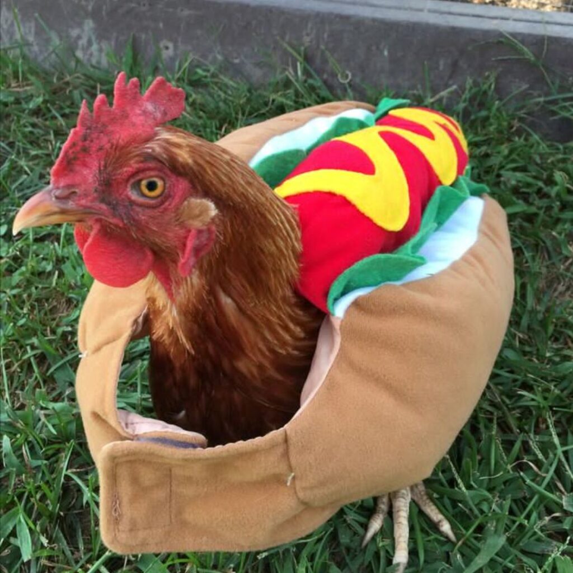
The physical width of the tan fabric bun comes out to 22 cm.
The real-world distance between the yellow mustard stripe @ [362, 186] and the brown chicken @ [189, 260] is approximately 14 cm.
